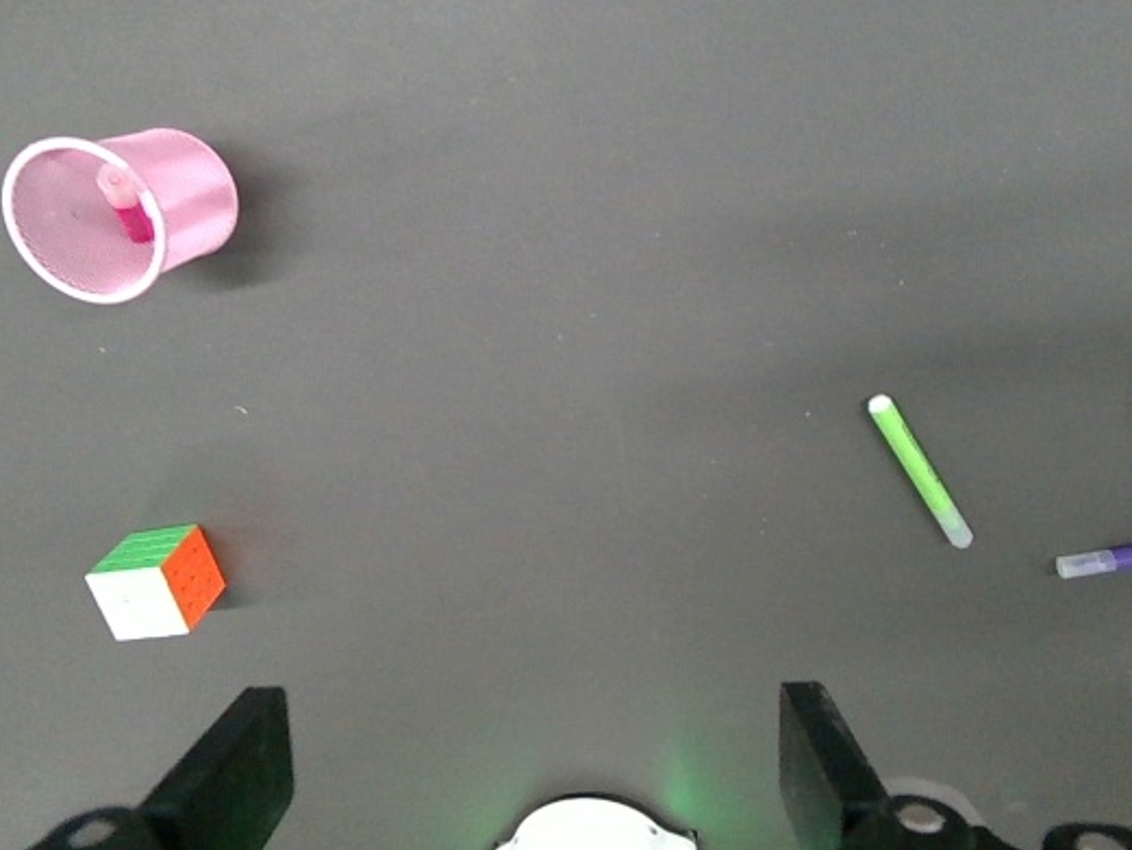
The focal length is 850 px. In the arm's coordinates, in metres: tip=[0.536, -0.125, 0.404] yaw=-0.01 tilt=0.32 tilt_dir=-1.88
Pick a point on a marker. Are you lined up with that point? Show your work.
Marker: at (885, 416)
Going straight down, the gripper lands at: (632, 275)
Error right in the image ≈ 0.166 m
Error up in the image ≈ -0.092 m
Image right, in the arm's axes = (cos(yaw), sin(yaw)) = (cos(-0.01), sin(-0.01)) = (1.000, -0.010)
Image up, in the arm's axes = (-sin(yaw), cos(yaw)) = (0.010, 1.000)
Move = error right * image right + error up * image up = 0.166 * (1.000, -0.010) + (-0.092) * (0.010, 1.000) = (0.165, -0.094) m
Goal = tip + move = (0.536, -0.125) + (0.165, -0.094) = (0.701, -0.219) m
Length of the move = sqrt(0.165^2 + (-0.094)^2) = 0.190 m
Lined up (within 0.02 m)? 0.190 >= 0.02, so no
